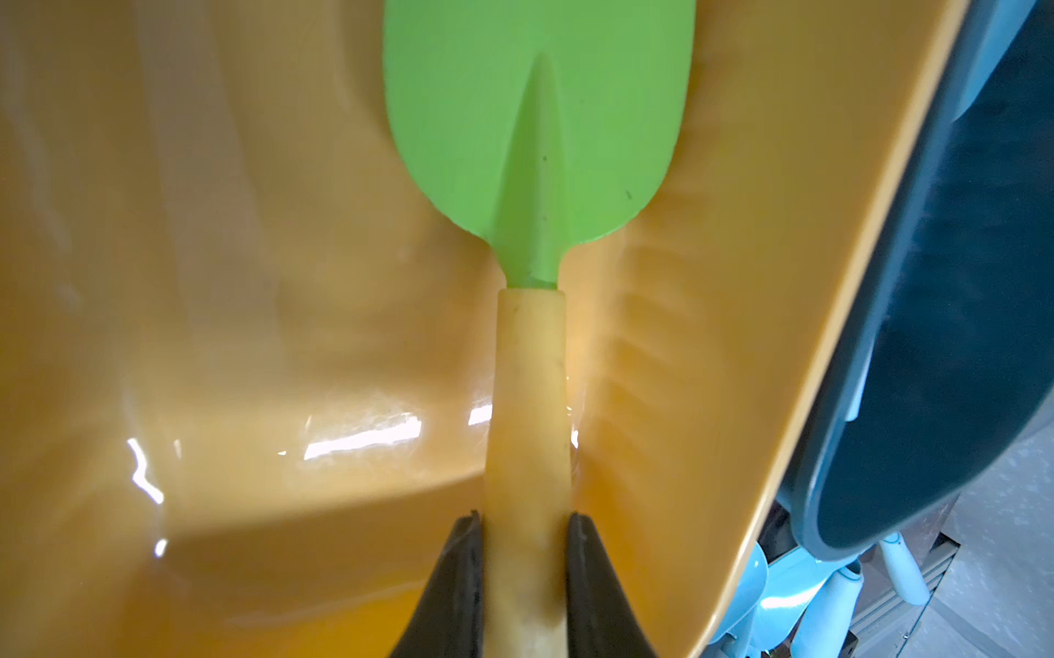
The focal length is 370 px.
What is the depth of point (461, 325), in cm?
11.5
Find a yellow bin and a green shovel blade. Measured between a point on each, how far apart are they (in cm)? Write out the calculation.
Yellow bin: at (247, 302), depth ≈ 9.1 cm
Green shovel blade: at (536, 92), depth ≈ 8.1 cm
Difference across the image ≈ 8.3 cm
Depth difference = 9.1 - 8.1 = 1.0 cm
Straight-line distance = sqrt(difference across the image^2 + depth difference^2) = sqrt(8.3^2 + 1.0^2) = 8.4 cm
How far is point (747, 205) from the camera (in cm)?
8.9
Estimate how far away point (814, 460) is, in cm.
10.4
